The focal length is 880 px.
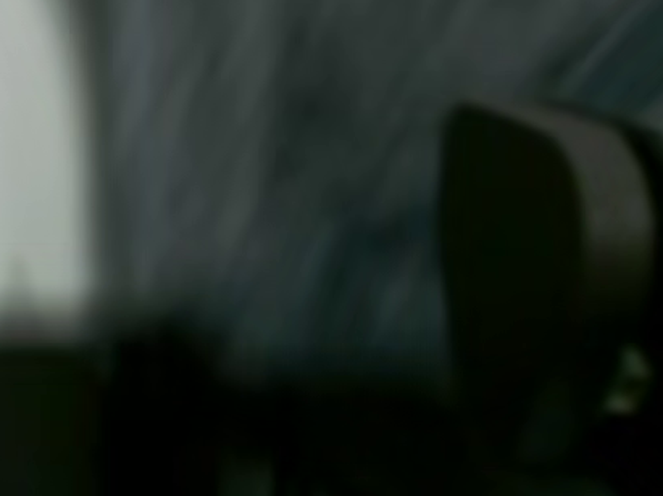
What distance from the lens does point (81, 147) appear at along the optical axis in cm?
14.8

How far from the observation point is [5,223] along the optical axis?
14.3 cm

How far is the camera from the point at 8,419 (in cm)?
14.6

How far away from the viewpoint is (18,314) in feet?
0.478
